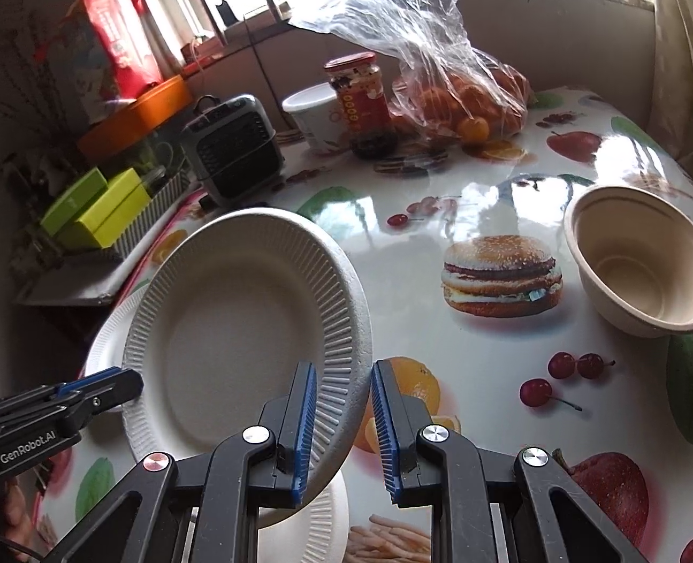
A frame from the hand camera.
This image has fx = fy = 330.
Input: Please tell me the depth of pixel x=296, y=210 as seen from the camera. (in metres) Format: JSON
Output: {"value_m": 0.373}
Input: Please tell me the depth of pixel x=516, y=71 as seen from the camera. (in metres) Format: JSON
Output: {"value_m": 0.354}
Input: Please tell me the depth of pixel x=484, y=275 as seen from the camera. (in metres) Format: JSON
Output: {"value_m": 0.233}
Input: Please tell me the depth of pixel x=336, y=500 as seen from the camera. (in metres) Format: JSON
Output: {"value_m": 0.146}
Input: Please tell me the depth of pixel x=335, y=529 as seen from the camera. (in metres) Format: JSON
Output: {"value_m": 0.135}
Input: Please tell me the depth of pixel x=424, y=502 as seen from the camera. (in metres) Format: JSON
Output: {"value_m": 0.066}
